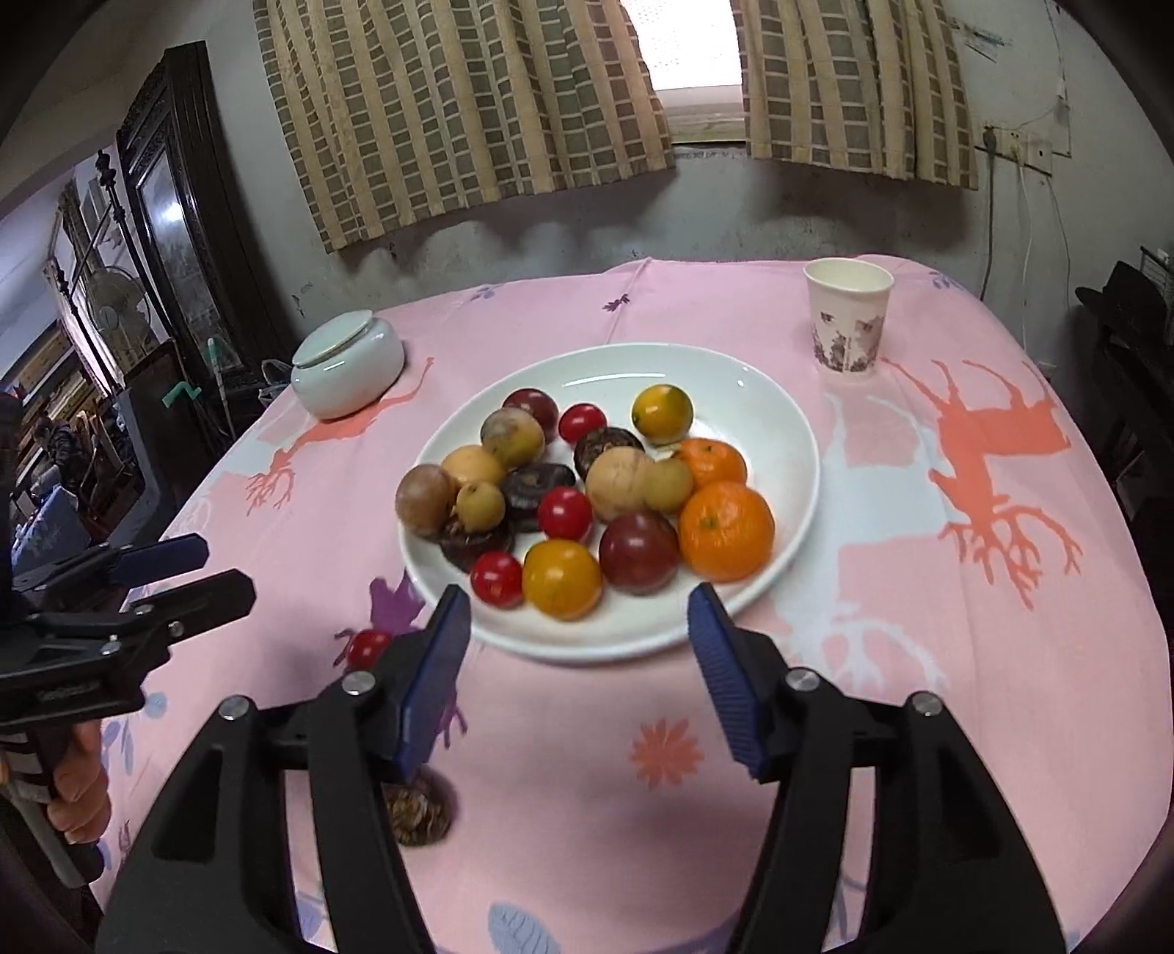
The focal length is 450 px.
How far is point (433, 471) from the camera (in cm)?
24.7
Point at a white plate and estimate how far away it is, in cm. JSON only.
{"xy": [743, 409], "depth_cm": 29.0}
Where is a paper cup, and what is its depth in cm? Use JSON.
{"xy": [850, 346], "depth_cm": 28.2}
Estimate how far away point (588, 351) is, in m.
0.356
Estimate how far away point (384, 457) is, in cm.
36.5
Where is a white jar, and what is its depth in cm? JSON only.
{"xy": [344, 365], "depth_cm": 41.4}
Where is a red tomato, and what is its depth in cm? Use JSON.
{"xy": [495, 577], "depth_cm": 21.8}
